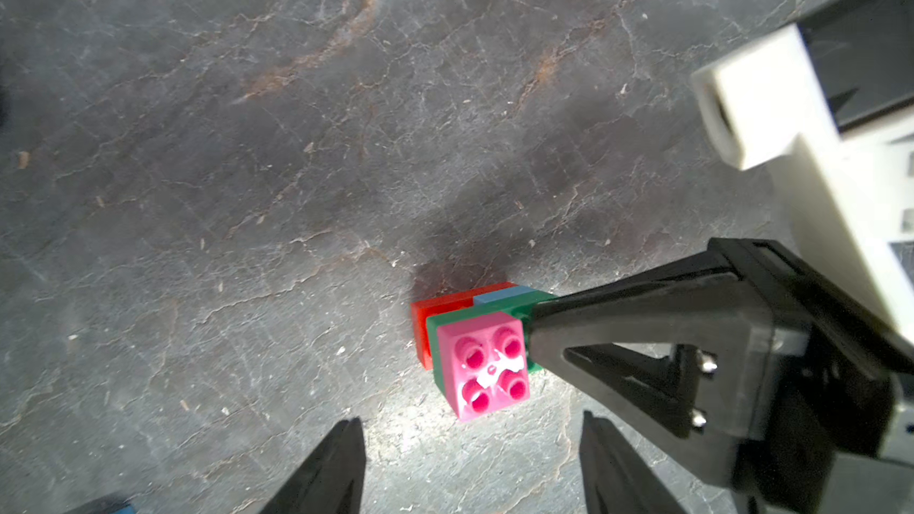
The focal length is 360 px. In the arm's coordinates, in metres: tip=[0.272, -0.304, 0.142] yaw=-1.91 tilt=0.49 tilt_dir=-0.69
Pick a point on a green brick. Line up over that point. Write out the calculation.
Green brick: pixel (517, 305)
Going straight down, the gripper lands at: (442, 368)
Gap right in the image: about 0.037 m
Gap up in the image: about 0.021 m
Image right, in the arm's axes = (cos(yaw), sin(yaw)) = (cos(-1.91), sin(-1.91)) = (-0.333, -0.943)
Image up, in the arm's axes = (-sin(yaw), cos(yaw)) = (0.943, -0.333)
Move = gap right * image right + gap up * image up = 0.037 * (-0.333, -0.943) + 0.021 * (0.943, -0.333) = (0.007, -0.042) m
Target = tip + move = (0.272, -0.304) + (0.007, -0.042) = (0.279, -0.346) m
Length of the move = sqrt(0.007^2 + (-0.042)^2) = 0.043 m
Lined up already (within 0.02 m)? 0.043 >= 0.02, so no
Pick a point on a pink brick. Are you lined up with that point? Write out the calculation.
Pink brick: pixel (481, 343)
Going straight down, the gripper lands at: (442, 368)
Gap right in the image: about 0.015 m
Gap up in the image: about 0.011 m
Image right, in the arm's axes = (cos(yaw), sin(yaw)) = (cos(-1.91), sin(-1.91)) = (-0.333, -0.943)
Image up, in the arm's axes = (-sin(yaw), cos(yaw)) = (0.943, -0.333)
Move = gap right * image right + gap up * image up = 0.015 * (-0.333, -0.943) + 0.011 * (0.943, -0.333) = (0.005, -0.018) m
Target = tip + move = (0.272, -0.304) + (0.005, -0.018) = (0.277, -0.322) m
Length of the move = sqrt(0.005^2 + (-0.018)^2) = 0.019 m
Lined up (within 0.02 m)? 0.019 < 0.02, so yes
